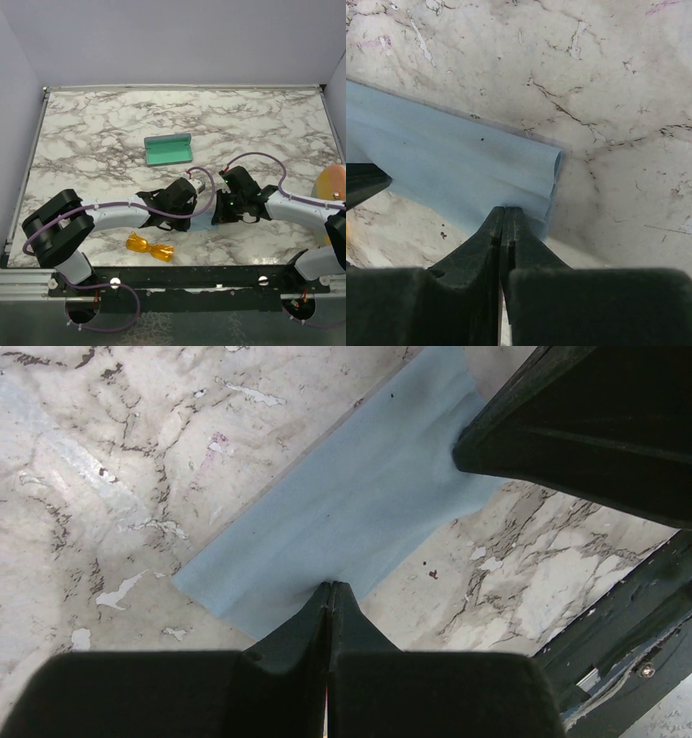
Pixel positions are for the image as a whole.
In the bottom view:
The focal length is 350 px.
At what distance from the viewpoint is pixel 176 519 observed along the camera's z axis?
0.416 ft

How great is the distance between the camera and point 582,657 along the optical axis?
0.223 m

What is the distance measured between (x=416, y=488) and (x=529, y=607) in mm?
102

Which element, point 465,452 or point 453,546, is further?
point 453,546

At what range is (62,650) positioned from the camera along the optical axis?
0.424 feet

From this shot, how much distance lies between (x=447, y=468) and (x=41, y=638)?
167 millimetres

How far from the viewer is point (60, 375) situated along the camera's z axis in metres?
0.105

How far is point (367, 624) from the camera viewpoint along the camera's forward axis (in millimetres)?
98

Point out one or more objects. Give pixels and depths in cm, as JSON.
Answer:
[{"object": "light blue cloth", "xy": [350, 509], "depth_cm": 14.2}]

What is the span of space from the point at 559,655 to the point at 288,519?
0.189 m

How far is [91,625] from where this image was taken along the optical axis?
5.10 inches

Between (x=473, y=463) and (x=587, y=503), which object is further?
(x=587, y=503)

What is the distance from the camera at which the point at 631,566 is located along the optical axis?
0.207m

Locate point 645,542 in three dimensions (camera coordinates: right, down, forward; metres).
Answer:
(0.173, -0.003, 0.204)

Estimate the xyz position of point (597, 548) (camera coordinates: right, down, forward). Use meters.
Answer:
(0.138, 0.001, 0.195)

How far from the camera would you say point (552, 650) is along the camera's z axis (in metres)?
0.212

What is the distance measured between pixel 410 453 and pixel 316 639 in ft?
0.287

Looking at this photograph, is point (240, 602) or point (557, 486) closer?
point (557, 486)
